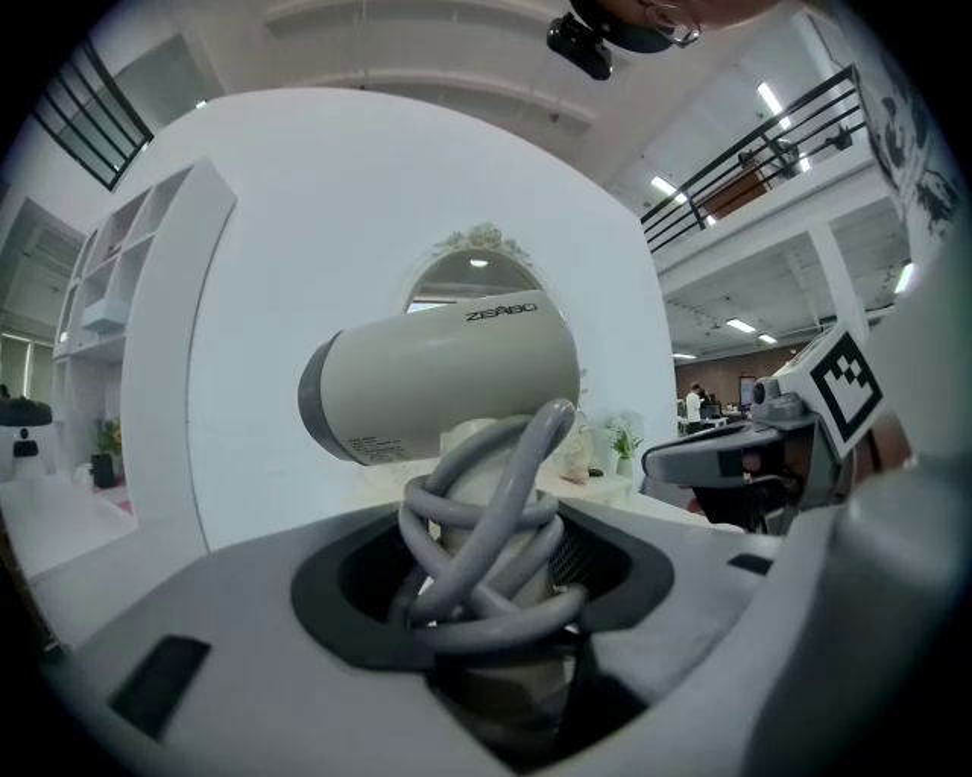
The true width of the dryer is 2 inches.
